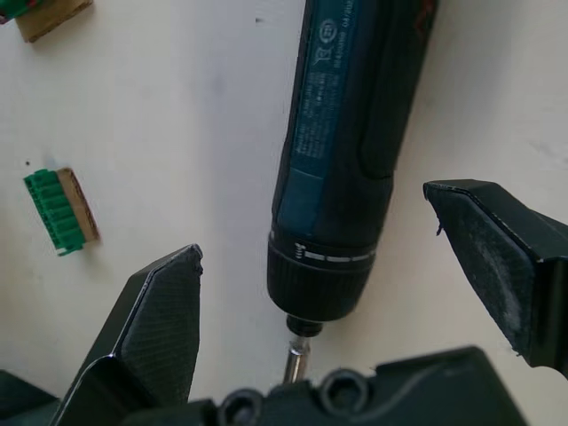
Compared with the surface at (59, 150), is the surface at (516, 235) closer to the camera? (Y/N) Y.
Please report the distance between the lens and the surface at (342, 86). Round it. Approximately 0.09 meters.
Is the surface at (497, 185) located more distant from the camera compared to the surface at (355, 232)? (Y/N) N.
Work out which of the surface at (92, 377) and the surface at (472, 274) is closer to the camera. The surface at (92, 377).
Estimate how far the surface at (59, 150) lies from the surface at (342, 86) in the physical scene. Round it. Approximately 0.16 meters.
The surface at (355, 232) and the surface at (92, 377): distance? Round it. Approximately 0.08 meters.
